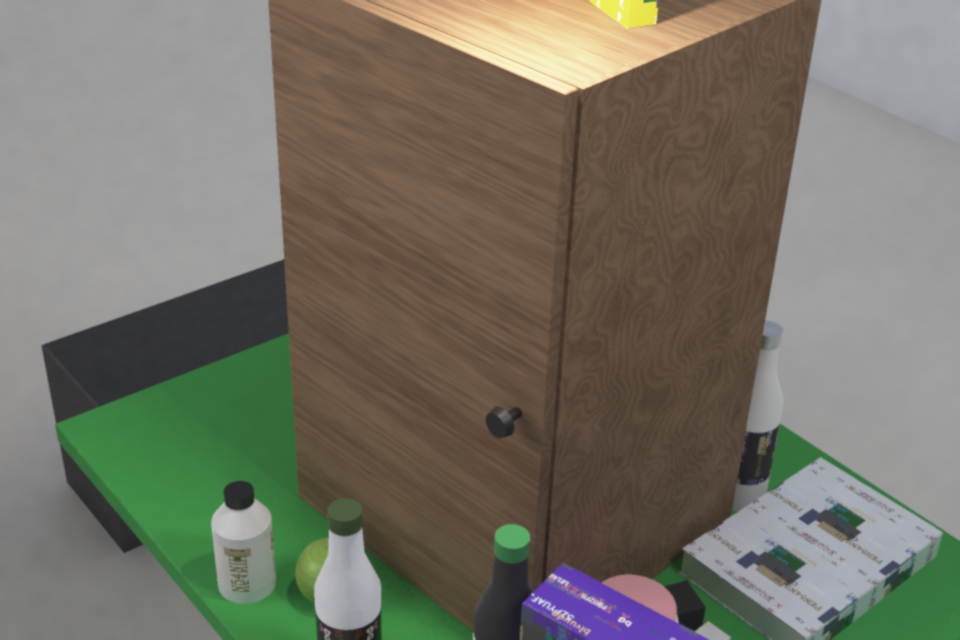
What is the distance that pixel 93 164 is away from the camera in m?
4.125

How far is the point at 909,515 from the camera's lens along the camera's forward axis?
147.2 centimetres

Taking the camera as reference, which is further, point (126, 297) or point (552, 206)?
point (126, 297)

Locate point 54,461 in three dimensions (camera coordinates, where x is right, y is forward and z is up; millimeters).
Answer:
(-937, 2960, -311)

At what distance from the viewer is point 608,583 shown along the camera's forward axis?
4.229 feet

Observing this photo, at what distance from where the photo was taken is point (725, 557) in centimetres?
140.9

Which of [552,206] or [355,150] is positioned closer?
[552,206]

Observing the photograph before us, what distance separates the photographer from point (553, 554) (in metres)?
1.245

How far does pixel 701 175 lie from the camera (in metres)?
1.152

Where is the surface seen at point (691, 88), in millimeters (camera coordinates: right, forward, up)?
(170, 1084, 187)

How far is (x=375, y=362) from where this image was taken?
1.295m

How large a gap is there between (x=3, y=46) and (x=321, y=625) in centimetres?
417.1

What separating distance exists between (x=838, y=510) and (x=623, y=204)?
56.8cm

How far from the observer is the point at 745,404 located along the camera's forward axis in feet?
4.634

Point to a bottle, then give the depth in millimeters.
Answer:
[243, 545], 1339 millimeters

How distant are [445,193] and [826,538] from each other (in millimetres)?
613

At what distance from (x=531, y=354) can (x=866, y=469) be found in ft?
6.861

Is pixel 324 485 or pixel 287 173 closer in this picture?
pixel 287 173
